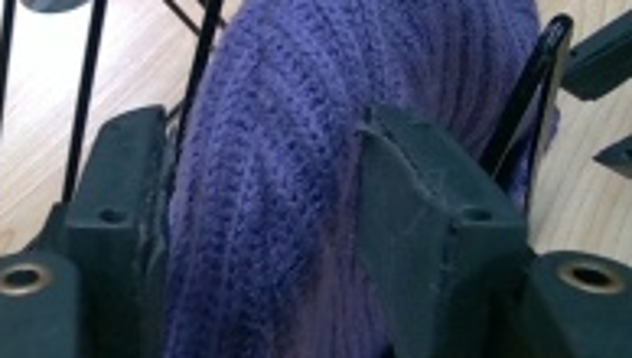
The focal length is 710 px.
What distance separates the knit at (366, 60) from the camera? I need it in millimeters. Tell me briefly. 121 millimetres from the camera.
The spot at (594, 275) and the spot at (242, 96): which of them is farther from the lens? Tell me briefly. the spot at (242, 96)
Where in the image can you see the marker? This photo doesn't show any marker.
